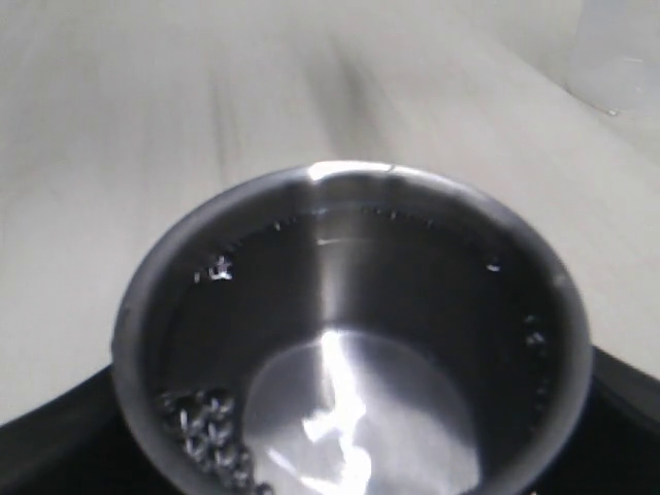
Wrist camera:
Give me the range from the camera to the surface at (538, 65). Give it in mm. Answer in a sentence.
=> The surface at (538, 65) appears at a camera distance of 323 mm.
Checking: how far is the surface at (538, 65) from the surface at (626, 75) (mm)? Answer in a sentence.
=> The distance of the surface at (538, 65) from the surface at (626, 75) is about 64 mm.
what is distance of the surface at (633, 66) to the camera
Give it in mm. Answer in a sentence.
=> The image puts the surface at (633, 66) at a depth of 261 mm.
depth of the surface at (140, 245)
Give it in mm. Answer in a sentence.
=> The surface at (140, 245) appears at a camera distance of 217 mm.
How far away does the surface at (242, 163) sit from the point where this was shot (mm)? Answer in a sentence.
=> The image puts the surface at (242, 163) at a depth of 259 mm.
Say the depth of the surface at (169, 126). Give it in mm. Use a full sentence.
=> The camera's distance to the surface at (169, 126) comes out to 288 mm.
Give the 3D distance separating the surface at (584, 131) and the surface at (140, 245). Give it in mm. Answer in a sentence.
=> In the real scene, the surface at (584, 131) and the surface at (140, 245) are separated by 224 mm, point to point.
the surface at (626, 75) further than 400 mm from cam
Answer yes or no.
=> no
